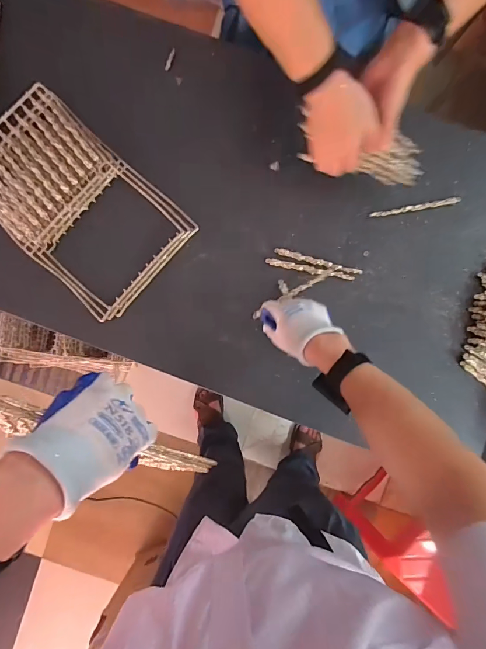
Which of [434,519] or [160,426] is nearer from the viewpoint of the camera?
[434,519]

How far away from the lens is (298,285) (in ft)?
2.133

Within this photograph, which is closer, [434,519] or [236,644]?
[236,644]

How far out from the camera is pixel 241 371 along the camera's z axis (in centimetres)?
64.8

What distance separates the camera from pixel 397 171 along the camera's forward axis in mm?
582

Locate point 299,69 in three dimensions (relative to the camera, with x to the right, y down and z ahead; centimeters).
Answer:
(7.5, -33.2, 50.6)

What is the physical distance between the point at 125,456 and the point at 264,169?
55.1 centimetres

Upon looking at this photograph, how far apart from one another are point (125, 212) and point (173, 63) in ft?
0.931

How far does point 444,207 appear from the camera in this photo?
66.8cm

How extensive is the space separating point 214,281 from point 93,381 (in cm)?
36.4

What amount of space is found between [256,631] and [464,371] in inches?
22.52

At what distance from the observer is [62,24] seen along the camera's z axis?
699 mm

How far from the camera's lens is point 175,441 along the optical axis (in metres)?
1.139

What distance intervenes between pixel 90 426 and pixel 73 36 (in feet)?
2.475

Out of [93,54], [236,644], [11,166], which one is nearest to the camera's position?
[236,644]

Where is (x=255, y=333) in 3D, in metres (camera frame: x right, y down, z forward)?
(0.023, 0.018, 0.656)

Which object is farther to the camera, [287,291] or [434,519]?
[287,291]

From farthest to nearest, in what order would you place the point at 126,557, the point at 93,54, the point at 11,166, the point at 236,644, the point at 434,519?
the point at 126,557 > the point at 93,54 > the point at 11,166 > the point at 434,519 > the point at 236,644

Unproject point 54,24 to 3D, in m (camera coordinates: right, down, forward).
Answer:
(-0.337, -0.531, 0.699)

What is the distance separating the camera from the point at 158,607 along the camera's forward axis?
292 millimetres

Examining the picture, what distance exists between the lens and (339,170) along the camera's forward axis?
604mm

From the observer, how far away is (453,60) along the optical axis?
1.293m

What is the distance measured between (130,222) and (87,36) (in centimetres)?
35.1
